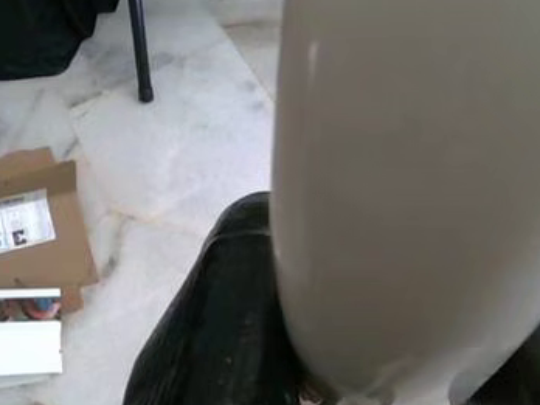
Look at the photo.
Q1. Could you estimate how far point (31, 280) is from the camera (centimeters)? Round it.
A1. 80

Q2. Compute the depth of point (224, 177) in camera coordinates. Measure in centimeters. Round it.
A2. 90

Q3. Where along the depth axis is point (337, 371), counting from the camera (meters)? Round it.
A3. 0.07

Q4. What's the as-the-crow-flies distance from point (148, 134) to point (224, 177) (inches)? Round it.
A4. 6

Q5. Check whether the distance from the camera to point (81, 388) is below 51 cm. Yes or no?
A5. no

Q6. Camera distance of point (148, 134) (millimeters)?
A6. 948

